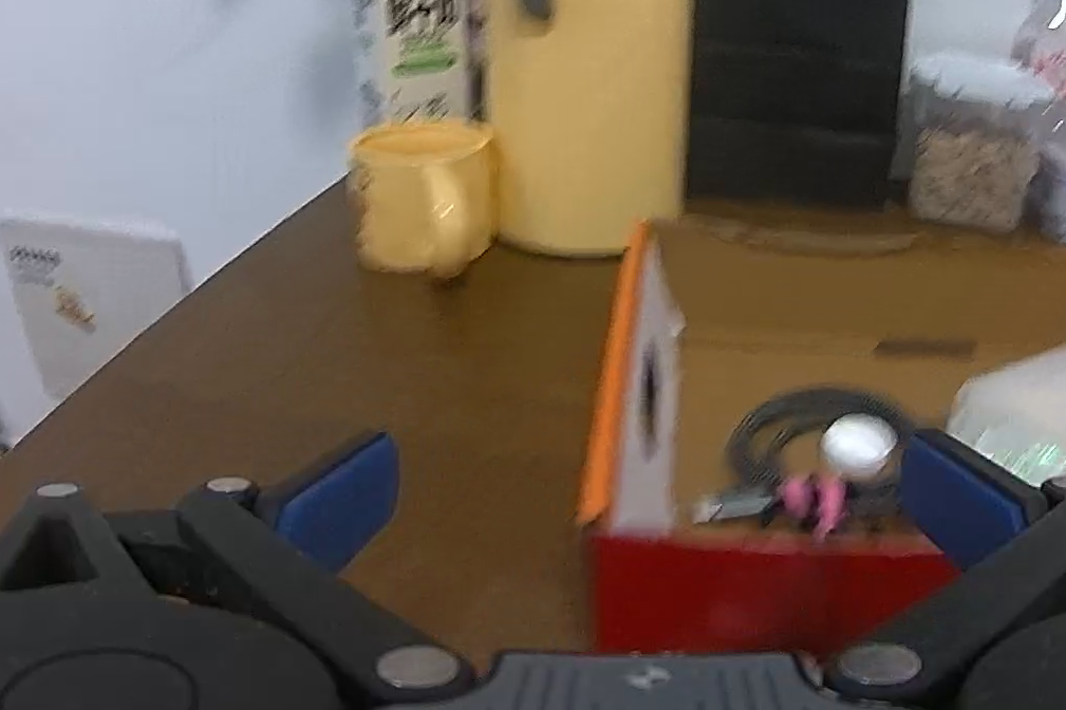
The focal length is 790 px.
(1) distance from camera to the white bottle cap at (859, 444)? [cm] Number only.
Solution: 33.2
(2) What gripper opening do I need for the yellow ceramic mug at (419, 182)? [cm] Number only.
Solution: 9.3
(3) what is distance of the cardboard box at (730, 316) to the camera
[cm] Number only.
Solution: 42.7
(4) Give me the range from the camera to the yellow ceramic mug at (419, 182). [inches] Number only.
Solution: 18.3
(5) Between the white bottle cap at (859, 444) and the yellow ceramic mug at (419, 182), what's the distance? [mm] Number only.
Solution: 295
